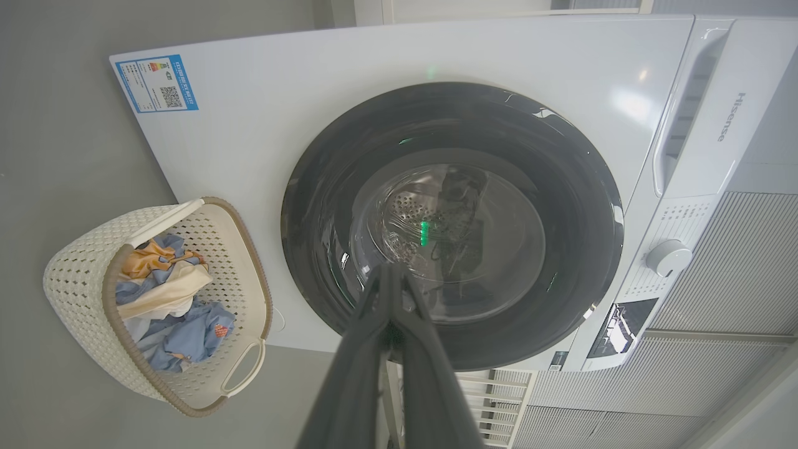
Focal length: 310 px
What width must the gripper clear to close on the blue sticker? No need to be exact.
around 7 cm

